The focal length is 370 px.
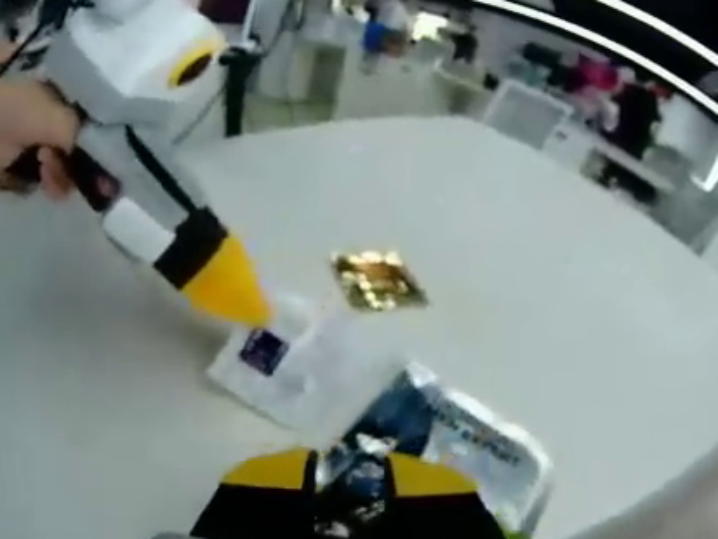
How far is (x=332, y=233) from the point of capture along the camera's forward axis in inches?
13.11

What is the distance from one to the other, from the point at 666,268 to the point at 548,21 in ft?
12.591

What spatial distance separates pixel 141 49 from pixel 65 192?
9.8 cm

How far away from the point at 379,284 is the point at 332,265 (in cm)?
4.1

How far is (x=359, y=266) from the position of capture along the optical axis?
0.301 metres

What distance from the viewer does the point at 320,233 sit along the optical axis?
33.1 centimetres

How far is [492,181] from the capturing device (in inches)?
22.24

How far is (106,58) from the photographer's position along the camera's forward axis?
0.354ft

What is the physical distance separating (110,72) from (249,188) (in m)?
0.264

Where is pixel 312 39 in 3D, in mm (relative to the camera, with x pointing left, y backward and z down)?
(425, -2962, -2165)

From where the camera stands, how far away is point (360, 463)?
0.548ft

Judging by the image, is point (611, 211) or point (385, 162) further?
point (611, 211)

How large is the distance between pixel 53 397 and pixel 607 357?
42.0 cm

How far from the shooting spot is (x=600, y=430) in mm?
208

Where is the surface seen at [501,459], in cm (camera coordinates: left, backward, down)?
(-8.2, -18.0, 10.8)

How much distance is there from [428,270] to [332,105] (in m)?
3.342

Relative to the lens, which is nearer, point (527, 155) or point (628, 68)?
point (527, 155)

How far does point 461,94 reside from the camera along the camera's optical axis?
92.91 inches

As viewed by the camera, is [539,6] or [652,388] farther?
[539,6]

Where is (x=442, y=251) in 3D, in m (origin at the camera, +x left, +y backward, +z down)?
(-0.081, -0.351, -0.018)

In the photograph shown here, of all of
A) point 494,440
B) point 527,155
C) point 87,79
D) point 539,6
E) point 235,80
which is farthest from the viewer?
point 539,6

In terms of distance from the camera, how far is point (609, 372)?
0.259 meters

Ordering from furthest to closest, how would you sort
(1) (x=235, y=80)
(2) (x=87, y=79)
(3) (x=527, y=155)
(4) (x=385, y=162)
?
(3) (x=527, y=155), (1) (x=235, y=80), (4) (x=385, y=162), (2) (x=87, y=79)
